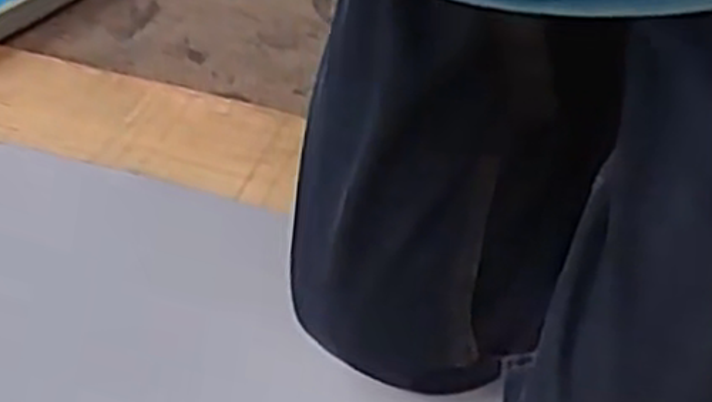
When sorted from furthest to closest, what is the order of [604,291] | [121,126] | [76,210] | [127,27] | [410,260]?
1. [127,27]
2. [121,126]
3. [76,210]
4. [410,260]
5. [604,291]

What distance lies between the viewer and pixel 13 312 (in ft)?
2.014

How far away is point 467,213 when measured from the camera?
51.3 centimetres

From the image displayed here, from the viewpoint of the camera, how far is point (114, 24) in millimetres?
899

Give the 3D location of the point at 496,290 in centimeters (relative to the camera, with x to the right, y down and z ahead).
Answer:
(7.1, 4.5, 53.1)

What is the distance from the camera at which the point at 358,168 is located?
0.494 meters

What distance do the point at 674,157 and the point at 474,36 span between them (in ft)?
0.334

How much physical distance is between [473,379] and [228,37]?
0.446 meters

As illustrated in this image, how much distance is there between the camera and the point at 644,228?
442 millimetres

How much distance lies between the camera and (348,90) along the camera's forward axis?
0.505 meters

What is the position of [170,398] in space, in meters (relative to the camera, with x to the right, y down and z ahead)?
(-0.119, 0.126, 0.650)

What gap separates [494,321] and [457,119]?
4.39 inches

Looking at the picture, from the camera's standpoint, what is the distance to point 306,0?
3.127 feet

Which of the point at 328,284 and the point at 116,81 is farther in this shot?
the point at 116,81

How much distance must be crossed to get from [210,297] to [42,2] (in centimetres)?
35.2

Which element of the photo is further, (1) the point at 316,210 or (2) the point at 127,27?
(2) the point at 127,27

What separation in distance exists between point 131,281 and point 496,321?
10.09 inches

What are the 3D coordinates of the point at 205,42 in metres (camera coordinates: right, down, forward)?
(-0.129, -0.137, 0.875)

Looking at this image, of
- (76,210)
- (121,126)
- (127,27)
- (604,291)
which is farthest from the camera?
(127,27)

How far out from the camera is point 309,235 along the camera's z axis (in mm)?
544

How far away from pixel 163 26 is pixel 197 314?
1.094 feet

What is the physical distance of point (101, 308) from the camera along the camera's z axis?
649mm

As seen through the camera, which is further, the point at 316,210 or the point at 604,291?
the point at 316,210
